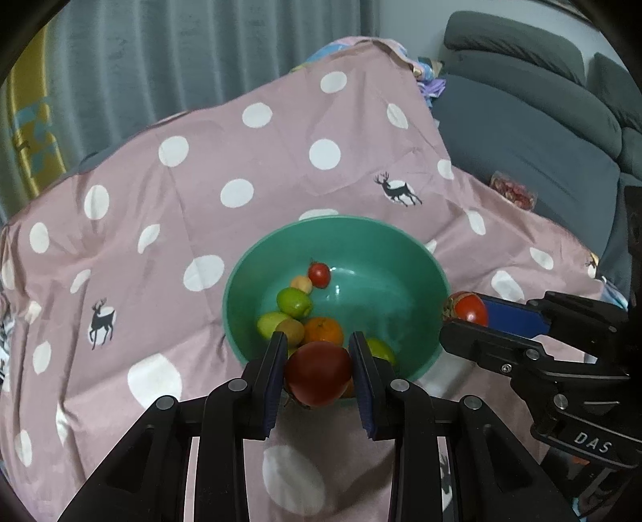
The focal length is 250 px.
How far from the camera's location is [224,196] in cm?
44.9

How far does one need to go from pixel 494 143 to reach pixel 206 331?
72.0cm

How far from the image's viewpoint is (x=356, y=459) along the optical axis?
16.6 cm

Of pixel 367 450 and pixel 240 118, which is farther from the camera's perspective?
pixel 240 118

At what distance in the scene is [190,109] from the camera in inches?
26.74

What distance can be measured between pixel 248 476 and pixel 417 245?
0.912 ft

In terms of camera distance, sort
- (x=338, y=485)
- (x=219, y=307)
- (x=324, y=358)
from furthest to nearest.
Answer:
(x=219, y=307), (x=338, y=485), (x=324, y=358)

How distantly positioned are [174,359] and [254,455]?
129mm

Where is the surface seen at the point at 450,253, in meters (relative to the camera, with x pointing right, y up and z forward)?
(0.209, 0.033, 0.353)

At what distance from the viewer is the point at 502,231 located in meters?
0.425

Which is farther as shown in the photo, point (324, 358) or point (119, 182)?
point (119, 182)

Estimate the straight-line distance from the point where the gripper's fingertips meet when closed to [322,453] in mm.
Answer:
118

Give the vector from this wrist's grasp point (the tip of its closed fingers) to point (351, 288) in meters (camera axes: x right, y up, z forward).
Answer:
(0.041, 0.017, 0.172)

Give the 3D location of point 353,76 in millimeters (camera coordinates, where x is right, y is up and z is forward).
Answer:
(80, 453, 432)

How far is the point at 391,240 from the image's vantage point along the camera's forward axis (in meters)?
0.267

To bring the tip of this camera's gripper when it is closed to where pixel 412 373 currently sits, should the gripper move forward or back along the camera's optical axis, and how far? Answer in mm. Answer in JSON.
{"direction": "forward", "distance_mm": 30}

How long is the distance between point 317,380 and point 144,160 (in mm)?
539

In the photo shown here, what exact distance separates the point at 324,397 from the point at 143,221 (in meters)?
0.502

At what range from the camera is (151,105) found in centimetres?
55.2

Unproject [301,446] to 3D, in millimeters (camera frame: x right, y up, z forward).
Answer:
(-14, -137, 163)

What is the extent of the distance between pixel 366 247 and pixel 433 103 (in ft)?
1.998

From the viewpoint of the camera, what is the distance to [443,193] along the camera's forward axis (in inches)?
19.01

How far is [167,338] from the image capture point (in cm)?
26.1

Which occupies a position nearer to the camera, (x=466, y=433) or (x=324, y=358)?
(x=466, y=433)

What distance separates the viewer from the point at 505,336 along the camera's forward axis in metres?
0.085

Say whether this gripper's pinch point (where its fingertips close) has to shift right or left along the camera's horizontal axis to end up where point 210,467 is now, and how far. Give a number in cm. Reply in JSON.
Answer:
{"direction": "left", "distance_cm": 2.6}

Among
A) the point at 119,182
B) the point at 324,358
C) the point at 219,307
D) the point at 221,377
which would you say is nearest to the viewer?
the point at 324,358
